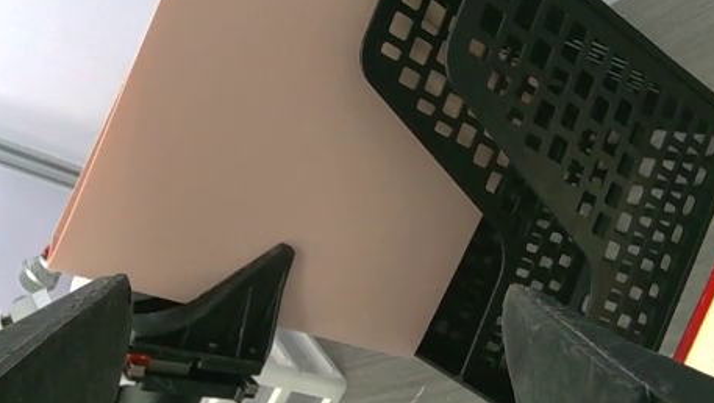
sensor-to-spot at column 302, row 242 distance (cm) = 45
the spot at column 569, row 97 depth estimate (cm) = 39
direct distance the spot at column 566, row 345–the spot at column 569, row 97 (cm) = 31
distance from camera to the spot at column 566, row 345 (cm) = 11
distance camera to the spot at column 653, row 47 (cm) = 43
distance between the spot at column 485, row 58 and the spot at column 302, row 242 (cm) = 17
camera depth of the spot at column 188, row 85 (cm) = 38
lens-to-spot at column 485, row 58 distance (cm) = 36
